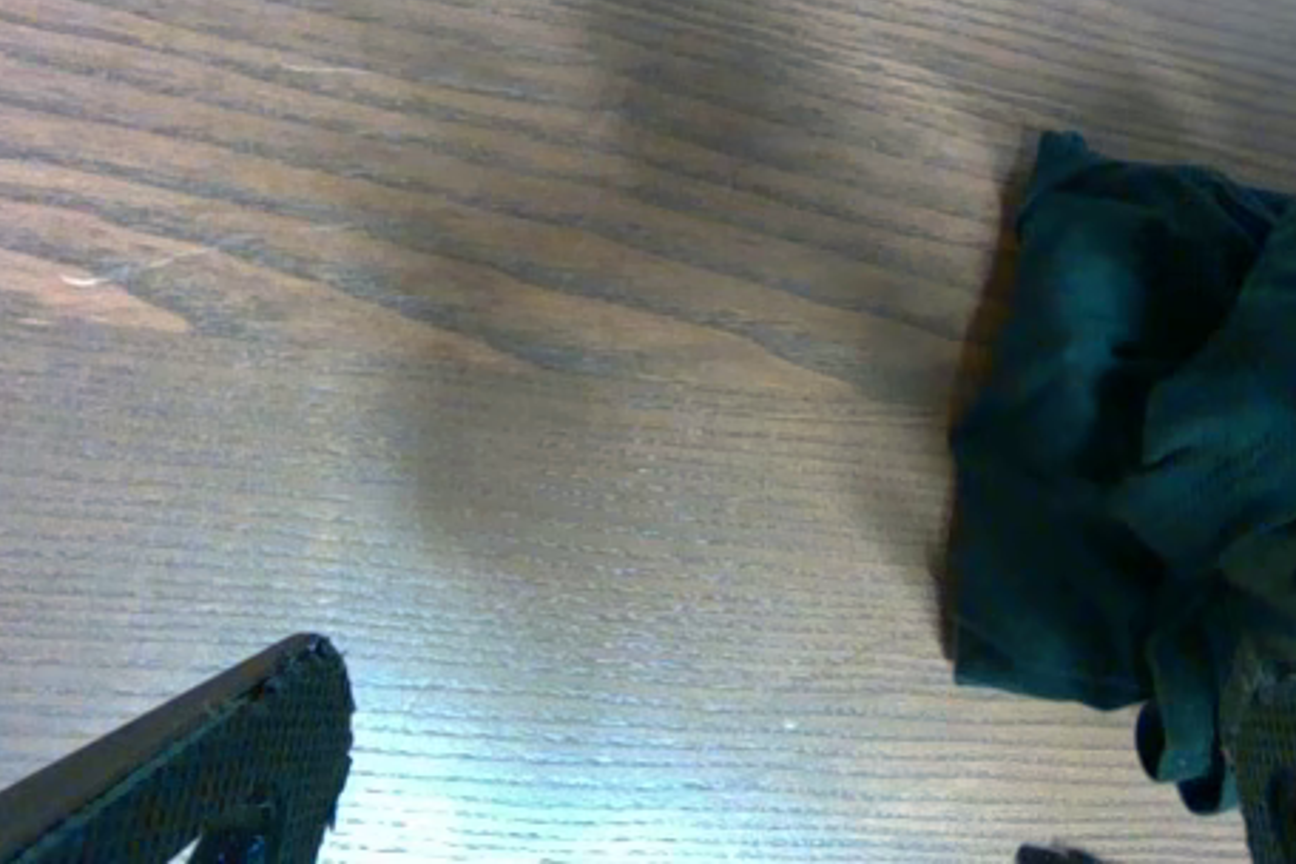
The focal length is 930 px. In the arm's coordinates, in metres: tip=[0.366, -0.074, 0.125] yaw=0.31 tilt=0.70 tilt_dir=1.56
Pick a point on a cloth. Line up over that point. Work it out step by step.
Cloth: at (1192, 424)
Spot straight below the gripper: (623, 602)
Error right in the picture ~ 0.120 m
Error up in the picture ~ 0.040 m
Picture right, in the arm's axes = (cos(yaw), sin(yaw)) = (cos(0.31), sin(0.31)) = (0.952, 0.305)
Picture up, in the arm's axes = (-sin(yaw), cos(yaw)) = (-0.305, 0.952)
Move = error right * picture right + error up * picture up = 0.120 * (0.952, 0.305) + 0.040 * (-0.305, 0.952) = (0.102, 0.075) m
New position = tip + move = (0.366, -0.074) + (0.102, 0.075) = (0.468, 0.001) m
Length of the move = sqrt(0.102**2 + 0.075**2) = 0.127 m
Already lined up (within 0.02 m)? 0.127 >= 0.02, so no
